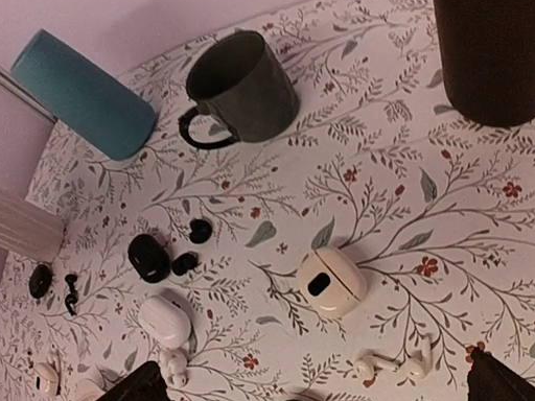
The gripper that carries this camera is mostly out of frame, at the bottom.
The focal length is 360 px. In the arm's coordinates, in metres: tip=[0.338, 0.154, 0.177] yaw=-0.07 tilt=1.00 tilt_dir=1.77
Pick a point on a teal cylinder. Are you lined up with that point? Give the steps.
Teal cylinder: at (71, 87)
Where the gripper would land, going straight down: (405, 376)
Gap right in the image: about -0.320 m
Gap up in the image: about 0.296 m
Image right, in the arm's axes = (cos(yaw), sin(yaw)) = (cos(-0.07), sin(-0.07)) = (0.998, -0.070)
Image up, in the arm's axes = (-sin(yaw), cos(yaw)) = (0.070, 0.998)
Move = gap right * image right + gap up * image up = -0.320 * (0.998, -0.070) + 0.296 * (0.070, 0.998) = (-0.299, 0.318) m
Target = tip + move = (0.338, 0.154) + (-0.299, 0.318) = (0.039, 0.472) m
Length of the move = sqrt((-0.299)^2 + 0.318^2) = 0.436 m
Lined up (within 0.02 m)? 0.436 >= 0.02, so no
